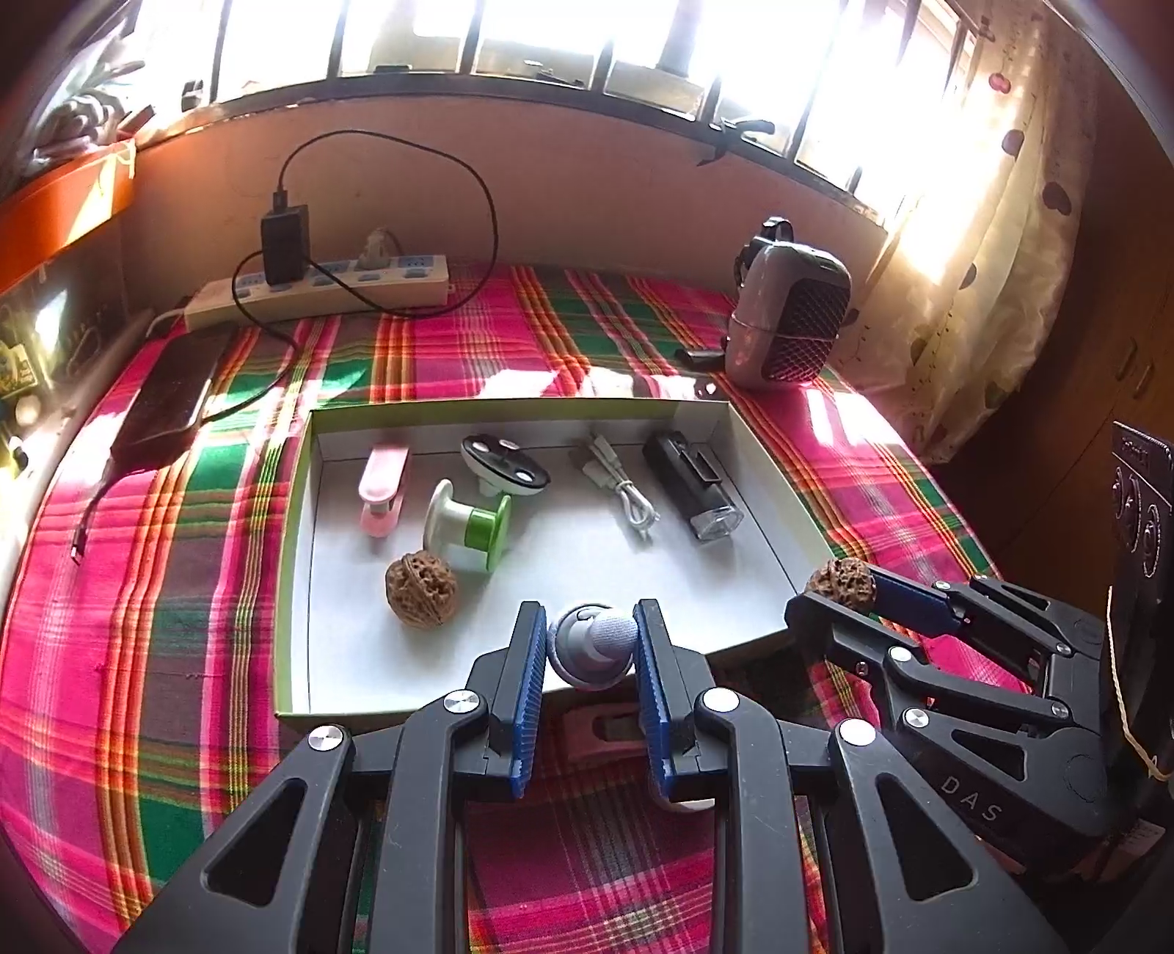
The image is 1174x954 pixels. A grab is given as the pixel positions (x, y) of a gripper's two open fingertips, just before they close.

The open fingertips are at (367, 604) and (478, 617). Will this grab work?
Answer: Yes

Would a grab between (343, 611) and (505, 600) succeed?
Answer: Yes

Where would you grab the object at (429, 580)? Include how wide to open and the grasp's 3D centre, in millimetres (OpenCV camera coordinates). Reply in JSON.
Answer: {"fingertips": [[365, 613], [482, 595]], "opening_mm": 50, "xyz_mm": [-66, 43, 171]}

